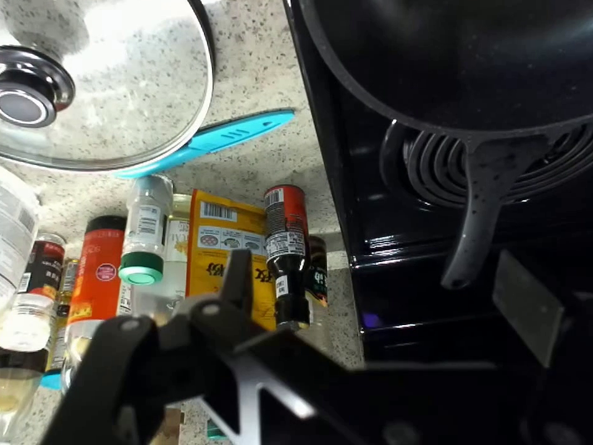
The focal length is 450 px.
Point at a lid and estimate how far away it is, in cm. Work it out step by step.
Location: (139, 269)
Opposite edges: (120, 268), (162, 268)
Span in pixels = 162 - 120 = 42 px
True span ≈ 3.9 cm
Distance = focal length × true span / span in pixels = 450 × 3.9 / 42 = 41.8 cm
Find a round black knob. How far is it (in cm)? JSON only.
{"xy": [19, 94], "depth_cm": 30.9}
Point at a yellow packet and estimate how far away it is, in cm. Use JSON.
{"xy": [228, 221], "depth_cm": 51.3}
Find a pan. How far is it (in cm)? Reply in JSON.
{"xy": [494, 73], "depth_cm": 29.4}
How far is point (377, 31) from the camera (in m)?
0.268
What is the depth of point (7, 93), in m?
0.307
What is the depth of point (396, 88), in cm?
26.5
